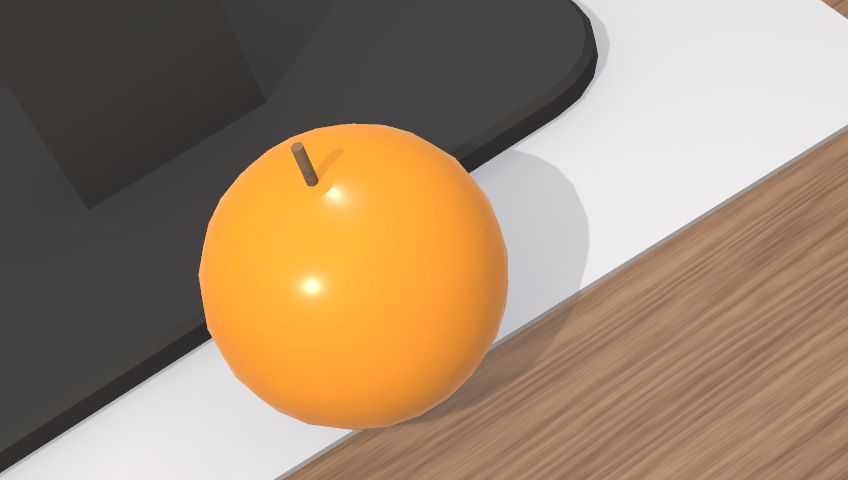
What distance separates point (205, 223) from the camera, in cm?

about 33.6 cm

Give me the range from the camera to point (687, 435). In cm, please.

about 27.8 cm

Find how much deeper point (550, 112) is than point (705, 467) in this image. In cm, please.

about 6.7 cm

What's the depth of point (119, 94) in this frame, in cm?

about 33.4 cm

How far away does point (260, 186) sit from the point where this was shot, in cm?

about 26.8 cm

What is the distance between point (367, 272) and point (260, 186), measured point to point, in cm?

about 3.1 cm

